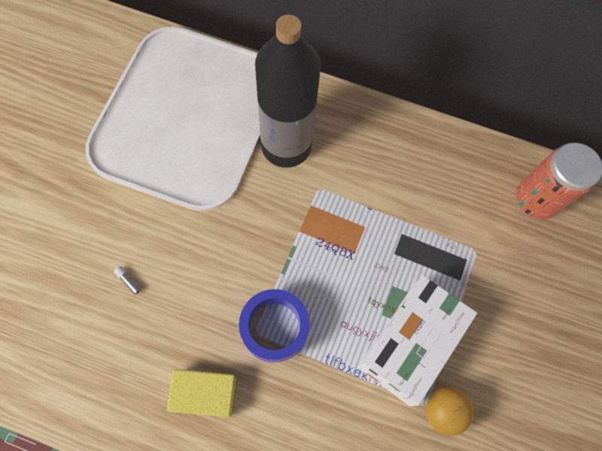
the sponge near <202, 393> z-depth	31in
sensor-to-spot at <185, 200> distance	36in
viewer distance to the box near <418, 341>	31in
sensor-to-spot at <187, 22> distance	50in
